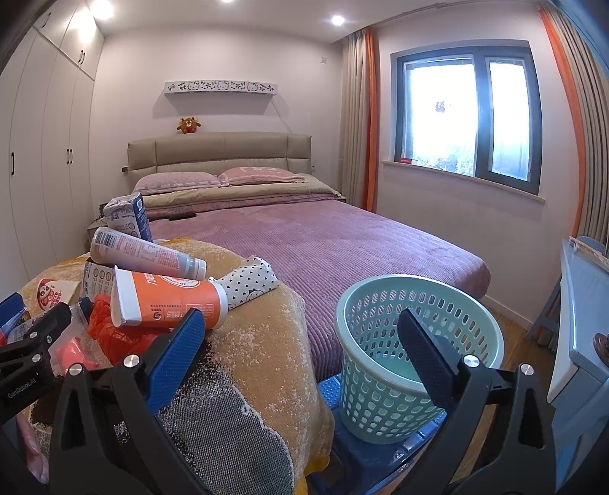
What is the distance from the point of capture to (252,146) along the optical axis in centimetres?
213.5

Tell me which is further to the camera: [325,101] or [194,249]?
[325,101]

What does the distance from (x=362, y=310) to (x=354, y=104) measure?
2.612 meters

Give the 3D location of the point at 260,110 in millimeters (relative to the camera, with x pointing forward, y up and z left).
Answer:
(2194, 1484, 472)

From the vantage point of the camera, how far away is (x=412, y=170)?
193.9 cm

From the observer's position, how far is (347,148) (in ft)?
8.340

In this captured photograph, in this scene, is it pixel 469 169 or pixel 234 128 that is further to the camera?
pixel 234 128

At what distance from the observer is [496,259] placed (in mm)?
1319

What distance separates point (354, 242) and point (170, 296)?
0.954 m

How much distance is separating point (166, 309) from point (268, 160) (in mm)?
2307

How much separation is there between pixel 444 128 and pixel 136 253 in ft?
7.600

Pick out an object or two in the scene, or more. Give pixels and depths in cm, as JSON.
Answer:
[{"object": "purple-covered bed", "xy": [324, 243], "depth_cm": 102.1}]

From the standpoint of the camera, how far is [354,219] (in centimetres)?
145.7

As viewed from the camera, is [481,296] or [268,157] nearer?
[481,296]

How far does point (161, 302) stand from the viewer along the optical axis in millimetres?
162

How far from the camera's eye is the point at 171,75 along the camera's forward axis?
158.4 centimetres

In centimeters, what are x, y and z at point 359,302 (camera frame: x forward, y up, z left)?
(38.0, -9.3, -9.3)

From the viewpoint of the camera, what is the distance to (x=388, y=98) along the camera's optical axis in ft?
6.454
